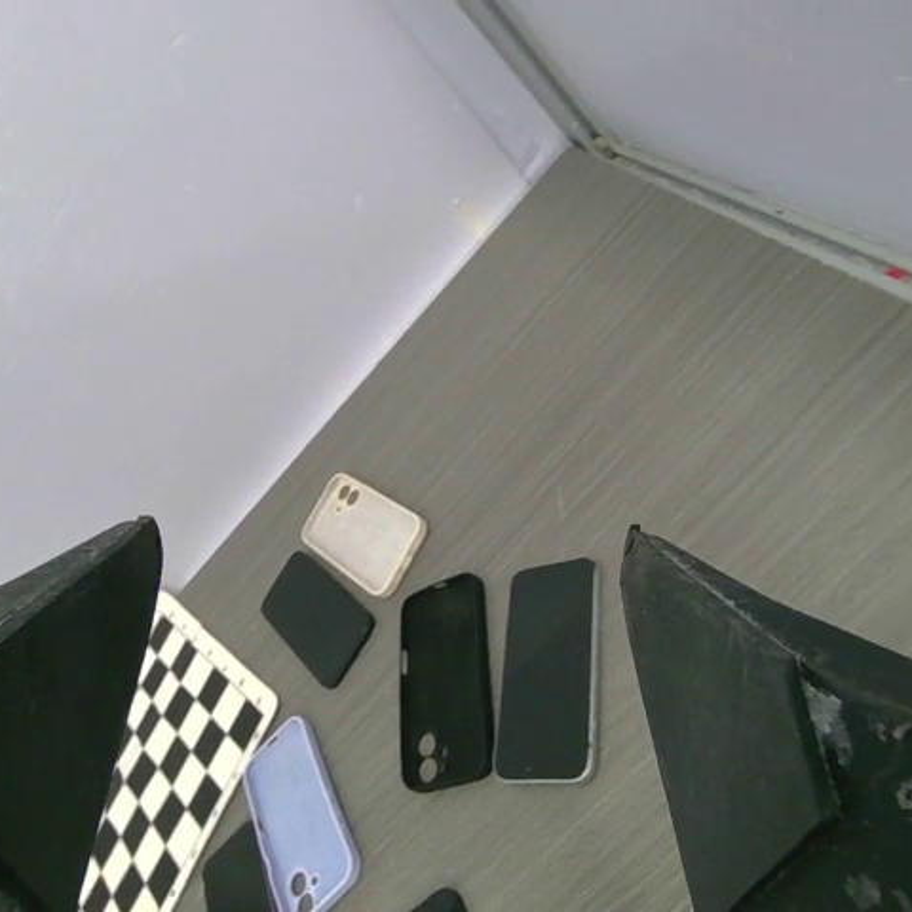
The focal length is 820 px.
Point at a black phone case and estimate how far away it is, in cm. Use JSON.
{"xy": [445, 675], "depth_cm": 59.9}
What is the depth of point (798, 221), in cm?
56.4
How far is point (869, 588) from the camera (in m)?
0.431
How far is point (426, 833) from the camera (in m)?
0.552
